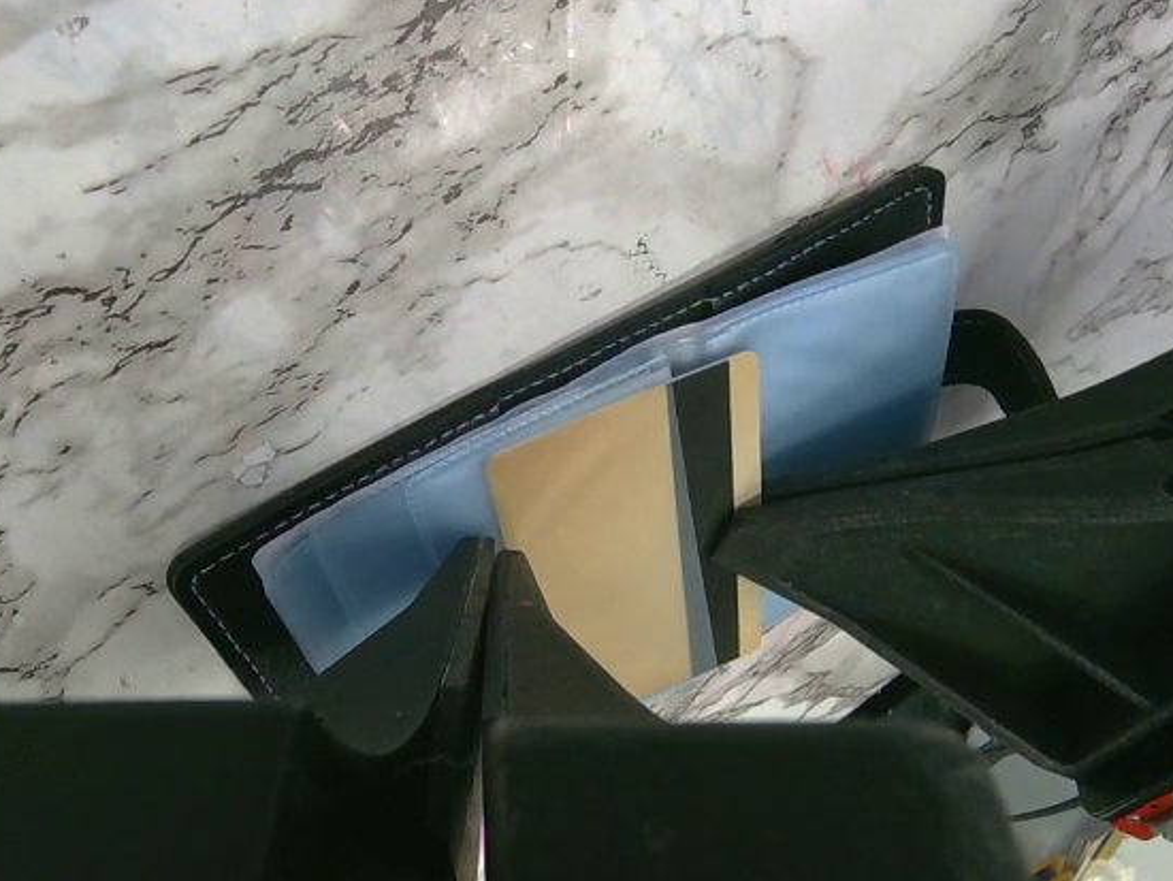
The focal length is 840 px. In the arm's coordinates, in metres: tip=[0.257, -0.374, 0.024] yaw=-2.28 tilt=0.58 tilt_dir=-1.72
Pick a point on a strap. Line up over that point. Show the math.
Strap: pixel (992, 357)
Spot straight below the gripper: (463, 541)
Gap right in the image ~ 0.125 m
Gap up in the image ~ 0.016 m
Image right, in the arm's axes = (cos(yaw), sin(yaw)) = (cos(-2.28), sin(-2.28)) = (-0.651, -0.759)
Image up, in the arm's axes = (-sin(yaw), cos(yaw)) = (0.759, -0.651)
Move = gap right * image right + gap up * image up = 0.125 * (-0.651, -0.759) + 0.016 * (0.759, -0.651) = (-0.069, -0.105) m
Target = tip + move = (0.257, -0.374) + (-0.069, -0.105) = (0.188, -0.479) m
Length of the move = sqrt((-0.069)**2 + (-0.105)**2) = 0.126 m
Lined up before the move (within 0.02 m)? 0.126 >= 0.02, so no
